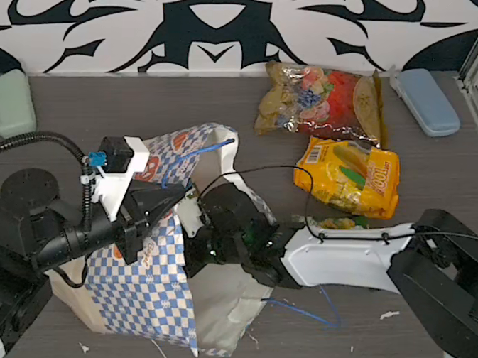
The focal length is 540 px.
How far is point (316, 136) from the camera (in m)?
1.075
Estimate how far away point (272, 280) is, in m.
0.691
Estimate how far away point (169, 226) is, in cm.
66.7
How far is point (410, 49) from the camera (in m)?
1.232
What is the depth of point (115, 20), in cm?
117.0
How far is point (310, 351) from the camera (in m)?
0.850
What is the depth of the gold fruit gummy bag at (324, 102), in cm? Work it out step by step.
Endpoints: (263, 96), (385, 109)
True span ≈ 25.2 cm
Apparent span = sqrt((385 - 263)^2 + (109 - 96)^2) = 123 px
Depth = focal length * true span / apparent span = 540 * 25.2 / 123 = 110.6 cm
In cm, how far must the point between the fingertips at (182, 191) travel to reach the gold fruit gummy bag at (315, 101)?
53.0
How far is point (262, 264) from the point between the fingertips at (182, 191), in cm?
14.5
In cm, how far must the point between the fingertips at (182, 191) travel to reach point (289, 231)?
15.5
